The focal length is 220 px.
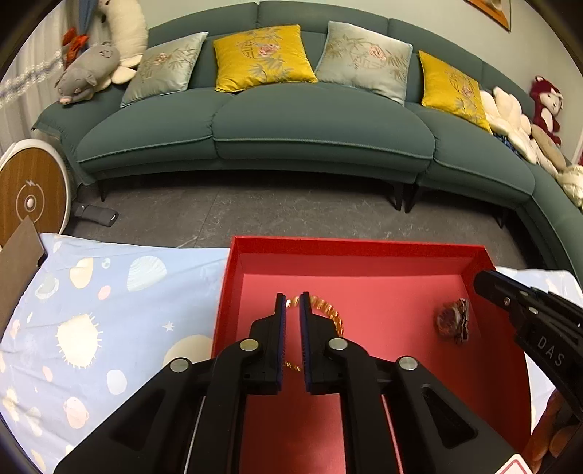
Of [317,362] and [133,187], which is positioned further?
[133,187]

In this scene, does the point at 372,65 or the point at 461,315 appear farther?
the point at 372,65

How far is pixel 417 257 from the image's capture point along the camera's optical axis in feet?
0.58

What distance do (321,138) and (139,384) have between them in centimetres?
64.1

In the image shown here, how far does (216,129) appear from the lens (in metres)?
0.58

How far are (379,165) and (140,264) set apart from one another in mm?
667

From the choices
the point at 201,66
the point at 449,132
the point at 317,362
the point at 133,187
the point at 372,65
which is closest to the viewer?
the point at 317,362

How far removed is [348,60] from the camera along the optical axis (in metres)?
0.70

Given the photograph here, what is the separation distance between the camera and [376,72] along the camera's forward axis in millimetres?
699

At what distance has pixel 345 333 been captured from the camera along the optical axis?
16.5cm

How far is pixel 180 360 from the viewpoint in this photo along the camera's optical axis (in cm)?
6.6

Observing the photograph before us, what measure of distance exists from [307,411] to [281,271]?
11.4cm

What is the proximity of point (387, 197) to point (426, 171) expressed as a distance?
0.883 feet

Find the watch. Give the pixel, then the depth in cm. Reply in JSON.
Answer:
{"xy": [453, 323], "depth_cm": 15.7}

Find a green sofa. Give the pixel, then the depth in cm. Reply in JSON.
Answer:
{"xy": [320, 120], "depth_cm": 56.3}

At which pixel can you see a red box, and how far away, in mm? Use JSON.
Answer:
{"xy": [356, 243], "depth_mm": 164}

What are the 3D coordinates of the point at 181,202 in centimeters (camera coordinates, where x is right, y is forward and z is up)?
(-46.1, 84.7, 17.5)

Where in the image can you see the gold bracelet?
(329,312)

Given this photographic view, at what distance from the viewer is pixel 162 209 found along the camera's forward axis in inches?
32.34

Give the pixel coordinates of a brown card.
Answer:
[18,255]

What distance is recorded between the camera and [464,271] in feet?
0.63

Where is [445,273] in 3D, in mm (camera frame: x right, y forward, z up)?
(161, 197, -30)
